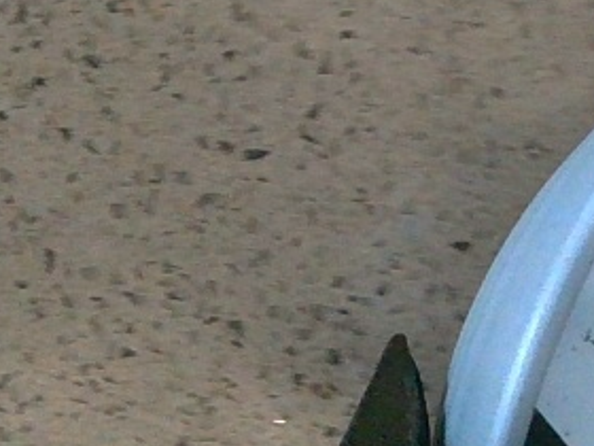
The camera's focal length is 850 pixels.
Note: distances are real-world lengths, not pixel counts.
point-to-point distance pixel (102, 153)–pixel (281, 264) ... 1.4 inches.
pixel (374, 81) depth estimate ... 5.8 inches.
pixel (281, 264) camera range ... 5.7 inches.
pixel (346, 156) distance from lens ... 5.8 inches.
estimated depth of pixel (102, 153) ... 5.7 inches.
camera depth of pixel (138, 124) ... 5.7 inches.
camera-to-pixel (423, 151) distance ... 5.8 inches.
